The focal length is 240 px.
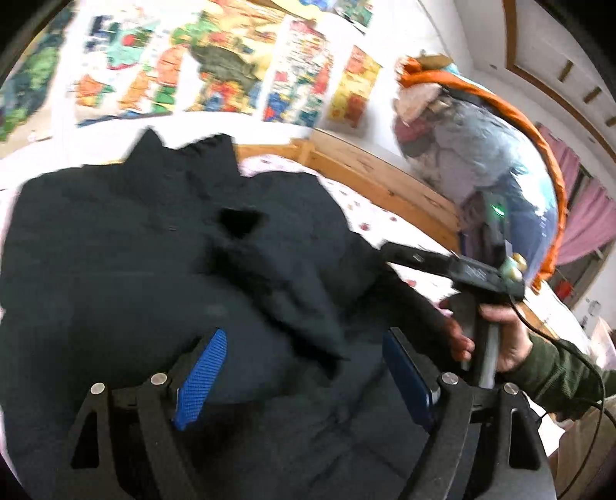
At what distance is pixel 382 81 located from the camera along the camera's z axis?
81.8 centimetres

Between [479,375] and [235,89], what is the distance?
741 mm

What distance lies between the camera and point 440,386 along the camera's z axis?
66 millimetres

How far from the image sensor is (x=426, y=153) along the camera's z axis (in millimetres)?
519

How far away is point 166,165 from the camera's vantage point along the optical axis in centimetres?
30.0

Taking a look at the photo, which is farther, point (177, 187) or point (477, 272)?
point (177, 187)

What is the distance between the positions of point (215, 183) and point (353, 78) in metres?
0.776

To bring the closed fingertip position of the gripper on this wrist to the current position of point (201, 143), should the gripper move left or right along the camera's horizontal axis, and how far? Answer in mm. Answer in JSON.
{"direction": "left", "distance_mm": 172}

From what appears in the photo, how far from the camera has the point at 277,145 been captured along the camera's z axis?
66.6 cm

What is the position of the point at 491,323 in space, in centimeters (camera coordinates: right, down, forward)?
(18.4, 5.8, 17.6)

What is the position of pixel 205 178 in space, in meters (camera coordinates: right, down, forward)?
(-0.156, -0.135, 0.338)

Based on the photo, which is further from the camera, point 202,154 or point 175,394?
point 202,154

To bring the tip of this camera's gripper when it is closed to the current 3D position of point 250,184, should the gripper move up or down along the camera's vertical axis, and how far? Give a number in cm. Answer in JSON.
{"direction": "up", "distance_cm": 17.2}

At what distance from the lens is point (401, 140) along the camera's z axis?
583 mm

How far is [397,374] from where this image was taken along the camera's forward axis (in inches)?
3.61

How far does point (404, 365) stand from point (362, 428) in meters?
0.106

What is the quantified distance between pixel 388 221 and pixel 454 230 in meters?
0.239

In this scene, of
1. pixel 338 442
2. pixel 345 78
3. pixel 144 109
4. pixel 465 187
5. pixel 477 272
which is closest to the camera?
pixel 338 442

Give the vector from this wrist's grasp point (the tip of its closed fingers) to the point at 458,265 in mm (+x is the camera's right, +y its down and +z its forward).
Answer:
(123, -34, 32)

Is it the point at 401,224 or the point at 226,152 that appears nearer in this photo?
the point at 226,152

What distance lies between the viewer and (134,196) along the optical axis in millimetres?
260

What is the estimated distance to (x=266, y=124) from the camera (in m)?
0.635

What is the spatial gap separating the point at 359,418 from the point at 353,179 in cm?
66.5

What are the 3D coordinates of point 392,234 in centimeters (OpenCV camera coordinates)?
(16.7, -5.6, 43.0)

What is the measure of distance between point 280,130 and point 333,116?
265 mm

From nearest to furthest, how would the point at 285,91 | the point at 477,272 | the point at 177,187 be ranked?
1. the point at 477,272
2. the point at 177,187
3. the point at 285,91

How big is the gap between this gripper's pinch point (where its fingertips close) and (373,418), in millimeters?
107
